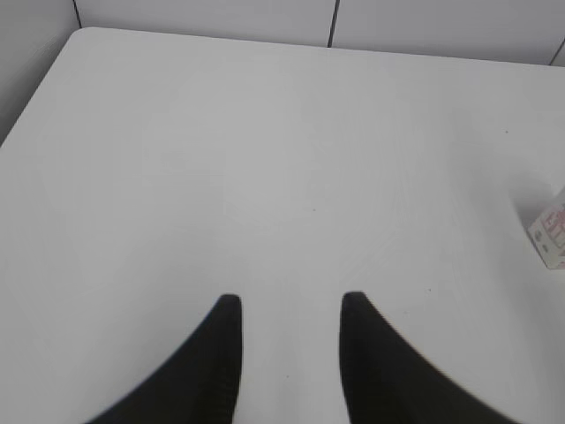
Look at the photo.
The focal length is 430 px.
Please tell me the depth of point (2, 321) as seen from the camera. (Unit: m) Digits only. 0.298
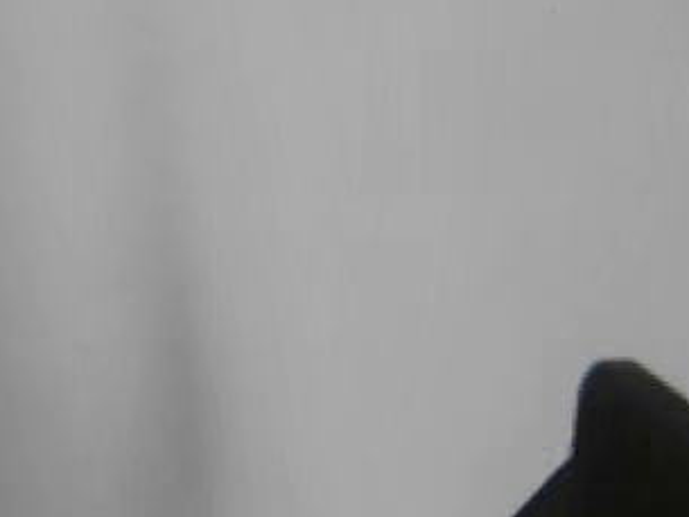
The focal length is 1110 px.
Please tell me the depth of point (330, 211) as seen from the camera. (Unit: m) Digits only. 0.301
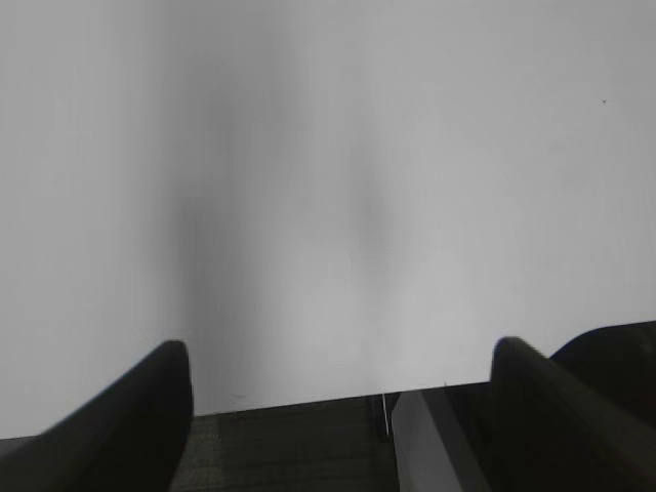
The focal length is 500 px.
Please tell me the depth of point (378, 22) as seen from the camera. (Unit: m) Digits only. 0.336
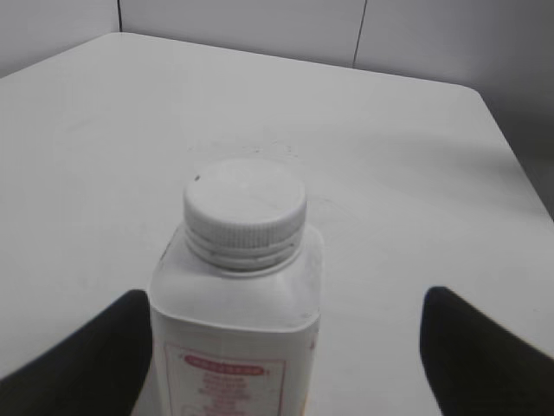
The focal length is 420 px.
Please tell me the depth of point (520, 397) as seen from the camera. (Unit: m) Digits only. 0.074
